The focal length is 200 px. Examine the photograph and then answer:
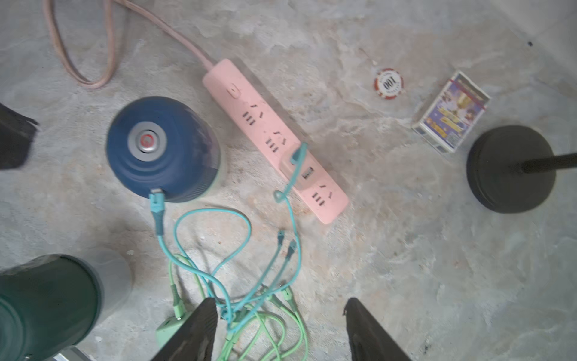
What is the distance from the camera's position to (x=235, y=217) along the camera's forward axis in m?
0.28

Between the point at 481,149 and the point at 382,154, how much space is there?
0.429 ft

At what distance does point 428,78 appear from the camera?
293 mm

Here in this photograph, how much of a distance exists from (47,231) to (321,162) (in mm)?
377

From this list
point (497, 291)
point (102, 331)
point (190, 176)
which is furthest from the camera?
point (497, 291)

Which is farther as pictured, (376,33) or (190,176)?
(376,33)

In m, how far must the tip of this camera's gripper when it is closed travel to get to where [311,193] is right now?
0.17

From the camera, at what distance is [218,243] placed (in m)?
0.27

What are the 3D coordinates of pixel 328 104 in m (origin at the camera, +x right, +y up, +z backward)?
(0.070, 0.115, -0.286)

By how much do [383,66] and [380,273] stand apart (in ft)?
0.90

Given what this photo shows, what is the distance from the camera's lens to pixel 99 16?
280 millimetres

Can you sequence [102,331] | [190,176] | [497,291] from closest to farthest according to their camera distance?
[190,176]
[102,331]
[497,291]

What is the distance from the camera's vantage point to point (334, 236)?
281mm

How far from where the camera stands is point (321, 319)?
0.904 feet

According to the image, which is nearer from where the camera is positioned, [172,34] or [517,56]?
[172,34]

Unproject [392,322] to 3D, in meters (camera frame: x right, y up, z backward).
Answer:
(0.156, -0.169, -0.279)

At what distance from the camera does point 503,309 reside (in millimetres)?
285

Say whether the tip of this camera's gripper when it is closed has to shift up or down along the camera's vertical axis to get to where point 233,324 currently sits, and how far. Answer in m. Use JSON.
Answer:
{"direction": "down", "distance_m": 0.113}

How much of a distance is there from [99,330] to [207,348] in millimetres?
297

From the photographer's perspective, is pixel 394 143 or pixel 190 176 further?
pixel 394 143

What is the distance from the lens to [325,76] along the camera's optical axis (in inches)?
11.32

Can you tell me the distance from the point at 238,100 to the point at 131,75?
161 mm

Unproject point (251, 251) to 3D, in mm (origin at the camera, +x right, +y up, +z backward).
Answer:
(-38, -75, -276)

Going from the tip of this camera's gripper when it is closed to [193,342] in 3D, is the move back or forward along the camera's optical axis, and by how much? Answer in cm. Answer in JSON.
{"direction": "back", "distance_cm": 2.5}

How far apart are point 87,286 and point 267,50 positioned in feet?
1.10

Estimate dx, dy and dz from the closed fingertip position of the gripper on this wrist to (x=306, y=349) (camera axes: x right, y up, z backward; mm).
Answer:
(36, -147, -177)

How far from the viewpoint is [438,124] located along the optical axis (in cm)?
27.1
